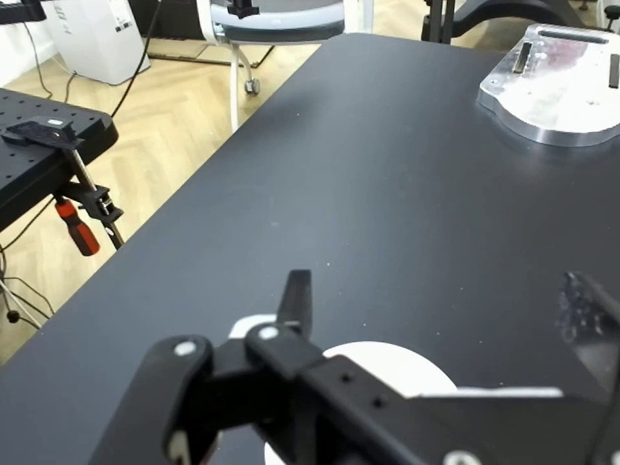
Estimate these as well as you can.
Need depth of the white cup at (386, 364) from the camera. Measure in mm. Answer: 219mm
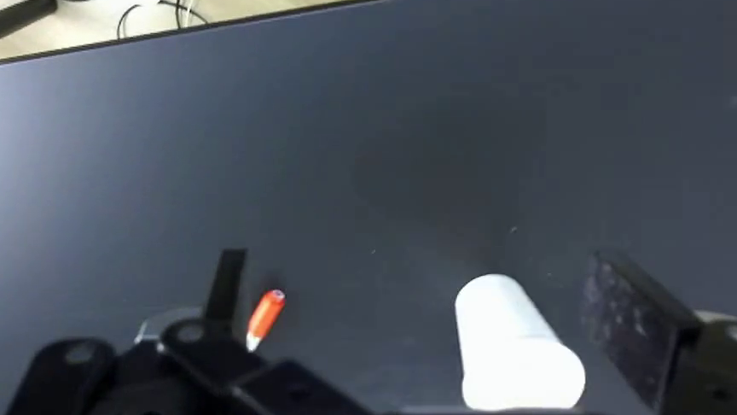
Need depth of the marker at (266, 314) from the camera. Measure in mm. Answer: 560mm
